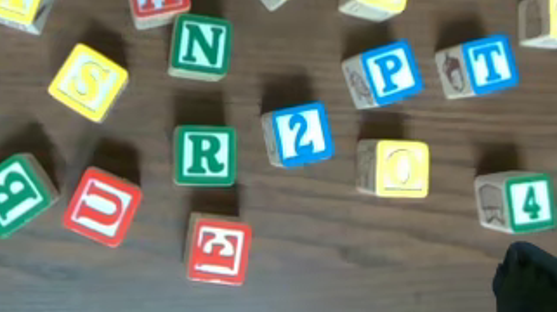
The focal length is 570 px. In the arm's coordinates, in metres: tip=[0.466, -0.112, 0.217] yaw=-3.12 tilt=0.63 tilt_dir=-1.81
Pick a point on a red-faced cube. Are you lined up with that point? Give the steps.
Red-faced cube: at (104, 203)
Where the gripper would land, going straight down: (161, 197)
Gap right in the picture ≈ -0.029 m
Gap up in the picture ≈ -0.001 m
Picture right, in the arm's axes = (cos(yaw), sin(yaw)) = (cos(-3.12), sin(-3.12)) = (-1.000, -0.022)
Picture up, in the arm's axes = (-sin(yaw), cos(yaw)) = (0.022, -1.000)
Move = gap right · picture right + gap up · picture up = -0.029 · (-1.000, -0.022) + (-0.001) · (0.022, -1.000) = (0.029, 0.002) m
Goal = tip + move = (0.466, -0.112) + (0.029, 0.002) = (0.495, -0.110) m
Length of the move = √(0.029² + 0.002²) = 0.029 m
Lined up (within 0.02 m)? 0.029 ≥ 0.02, so no
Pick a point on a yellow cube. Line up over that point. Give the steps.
Yellow cube: at (89, 82)
Where the gripper would land, going straight down: (161, 197)
Gap right in the picture ≈ -0.040 m
Gap up in the picture ≈ 0.058 m
Picture right, in the arm's axes = (cos(yaw), sin(yaw)) = (cos(-3.12), sin(-3.12)) = (-1.000, -0.022)
Picture up, in the arm's axes = (-sin(yaw), cos(yaw)) = (0.022, -1.000)
Move = gap right · picture right + gap up · picture up = -0.040 · (-1.000, -0.022) + 0.058 · (0.022, -1.000) = (0.041, -0.057) m
Goal = tip + move = (0.466, -0.112) + (0.041, -0.057) = (0.507, -0.169) m
Length of the move = √(0.041² + (-0.057)²) = 0.070 m
Lined up to begin with (within 0.02 m)? 0.070 ≥ 0.02, so no
